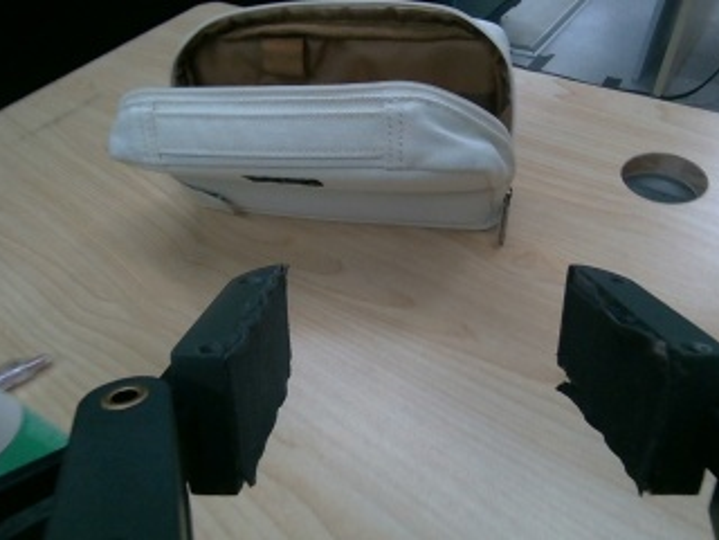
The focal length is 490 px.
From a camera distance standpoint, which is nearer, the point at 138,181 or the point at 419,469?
the point at 419,469

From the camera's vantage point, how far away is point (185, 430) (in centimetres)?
7.1

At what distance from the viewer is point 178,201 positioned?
13.98 inches

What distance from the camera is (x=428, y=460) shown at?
0.693 ft

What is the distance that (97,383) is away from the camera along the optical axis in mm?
266

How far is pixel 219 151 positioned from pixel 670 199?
0.267 metres

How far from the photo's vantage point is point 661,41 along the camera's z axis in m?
1.372

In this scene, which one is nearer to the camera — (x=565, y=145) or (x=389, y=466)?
(x=389, y=466)

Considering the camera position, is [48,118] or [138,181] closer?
[138,181]

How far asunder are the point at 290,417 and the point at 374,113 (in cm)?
14.5

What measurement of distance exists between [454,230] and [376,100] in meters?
0.112

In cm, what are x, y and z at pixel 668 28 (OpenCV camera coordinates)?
(89.5, -70.0, 135.6)

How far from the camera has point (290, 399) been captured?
241mm

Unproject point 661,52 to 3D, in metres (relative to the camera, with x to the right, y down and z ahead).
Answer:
(0.895, -0.642, 1.388)

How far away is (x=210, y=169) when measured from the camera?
0.243 meters

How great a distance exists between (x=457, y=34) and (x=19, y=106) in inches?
17.68

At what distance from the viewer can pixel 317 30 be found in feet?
0.914

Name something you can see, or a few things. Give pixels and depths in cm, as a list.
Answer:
- pencil pouch [324, 136]: 21.8 cm
